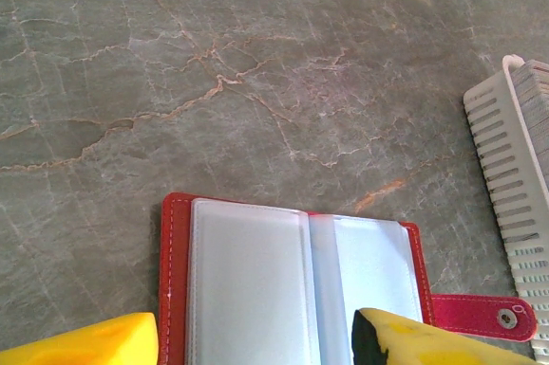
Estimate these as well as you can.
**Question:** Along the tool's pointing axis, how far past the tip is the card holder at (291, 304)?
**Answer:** 2 inches

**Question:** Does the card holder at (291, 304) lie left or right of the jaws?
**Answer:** right

